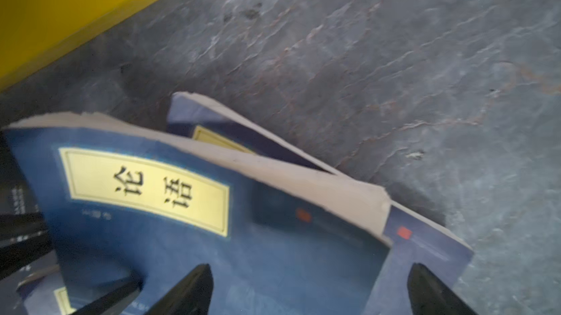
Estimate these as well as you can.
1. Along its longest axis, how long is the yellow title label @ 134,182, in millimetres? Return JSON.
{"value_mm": 90}
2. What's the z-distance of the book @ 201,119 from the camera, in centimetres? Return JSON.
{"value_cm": 12.7}
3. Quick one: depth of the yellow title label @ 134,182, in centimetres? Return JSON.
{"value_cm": 12.0}
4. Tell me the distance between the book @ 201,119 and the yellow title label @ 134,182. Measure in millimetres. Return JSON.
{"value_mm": 46}
